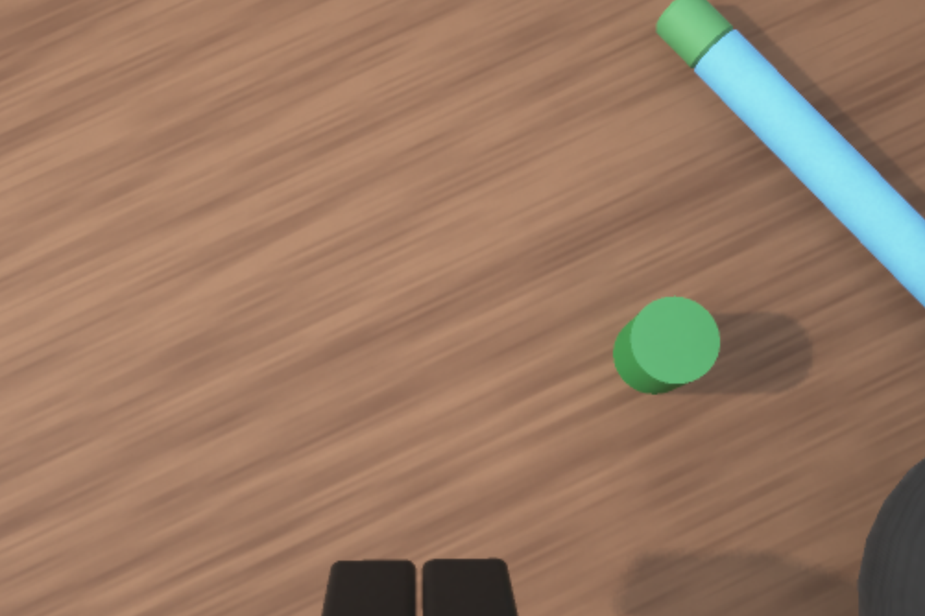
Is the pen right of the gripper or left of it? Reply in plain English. Looks like right.
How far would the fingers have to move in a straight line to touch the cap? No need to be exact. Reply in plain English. I'd put it at 6cm.
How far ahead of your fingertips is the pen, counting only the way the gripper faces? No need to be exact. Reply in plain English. 5cm or so.
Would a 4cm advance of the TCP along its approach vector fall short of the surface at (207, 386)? Yep.
